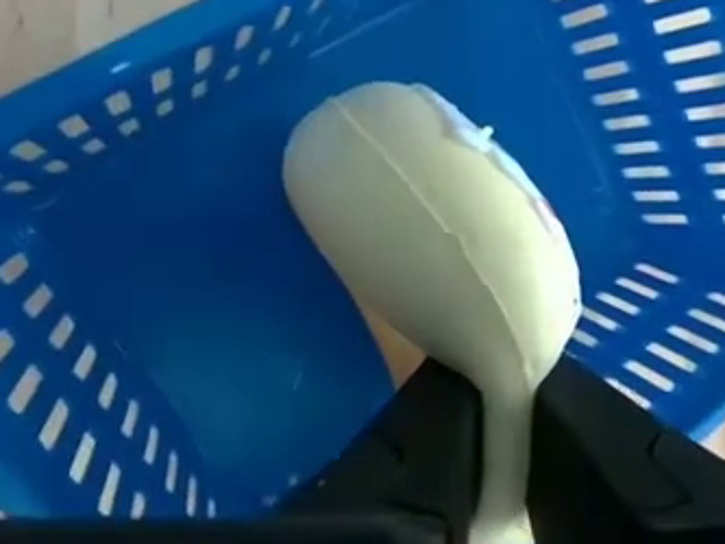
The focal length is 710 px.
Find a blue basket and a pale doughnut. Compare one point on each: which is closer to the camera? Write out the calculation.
Blue basket: at (33, 260), depth ≈ 13.4 cm
Pale doughnut: at (434, 227), depth ≈ 8.9 cm
Compare the depths: 8.9 < 13.4
Answer: pale doughnut
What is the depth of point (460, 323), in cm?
8.8
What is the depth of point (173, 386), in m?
0.15
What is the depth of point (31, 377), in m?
0.11
